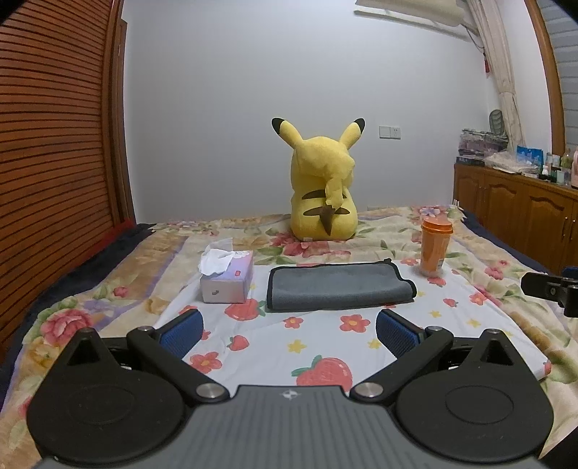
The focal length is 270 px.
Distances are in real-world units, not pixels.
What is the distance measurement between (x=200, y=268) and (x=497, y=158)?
1.876m

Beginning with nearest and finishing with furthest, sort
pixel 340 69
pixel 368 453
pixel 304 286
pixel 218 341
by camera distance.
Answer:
1. pixel 368 453
2. pixel 218 341
3. pixel 304 286
4. pixel 340 69

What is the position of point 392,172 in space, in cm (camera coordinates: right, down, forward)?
(75.0, -57.1, 184.8)

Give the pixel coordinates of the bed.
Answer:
(481, 289)

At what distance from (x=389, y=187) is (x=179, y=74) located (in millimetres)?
1777

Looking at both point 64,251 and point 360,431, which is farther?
point 64,251

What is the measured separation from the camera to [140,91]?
151.9 cm

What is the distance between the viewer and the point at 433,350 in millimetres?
76

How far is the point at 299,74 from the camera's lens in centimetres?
157.3

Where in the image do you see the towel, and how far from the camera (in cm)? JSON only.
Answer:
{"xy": [340, 287], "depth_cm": 54.8}

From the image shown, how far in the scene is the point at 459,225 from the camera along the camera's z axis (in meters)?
1.008

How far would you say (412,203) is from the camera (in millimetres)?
1937

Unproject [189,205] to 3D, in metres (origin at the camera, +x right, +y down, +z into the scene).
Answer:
(-0.756, -0.326, 1.867)

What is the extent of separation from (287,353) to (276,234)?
25.81 inches

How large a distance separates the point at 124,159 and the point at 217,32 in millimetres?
1164

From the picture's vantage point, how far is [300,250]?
0.820 m

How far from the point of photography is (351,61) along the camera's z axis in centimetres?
153.9

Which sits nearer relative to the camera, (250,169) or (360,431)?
(360,431)

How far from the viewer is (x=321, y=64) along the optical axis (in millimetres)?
1548

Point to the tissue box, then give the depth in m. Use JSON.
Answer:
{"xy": [228, 280], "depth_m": 0.512}
